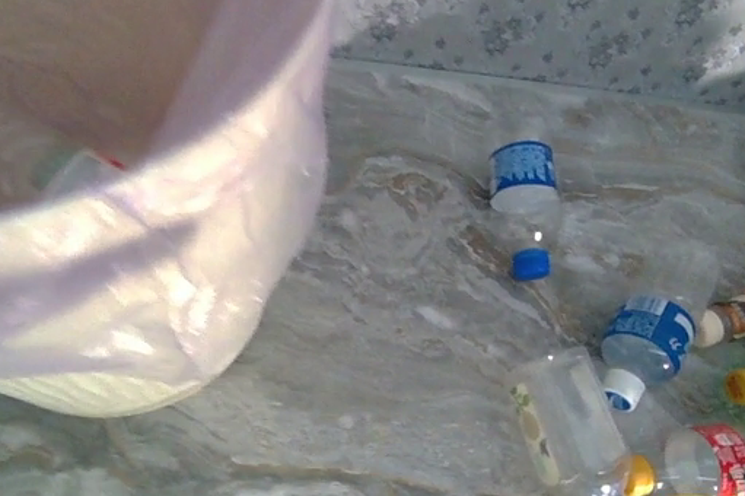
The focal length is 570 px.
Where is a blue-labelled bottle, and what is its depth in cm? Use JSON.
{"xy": [650, 333], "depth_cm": 44.3}
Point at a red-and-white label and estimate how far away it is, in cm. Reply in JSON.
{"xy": [732, 450], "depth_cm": 42.4}
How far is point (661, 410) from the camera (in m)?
0.492
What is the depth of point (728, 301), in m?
0.512
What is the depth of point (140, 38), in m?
0.360
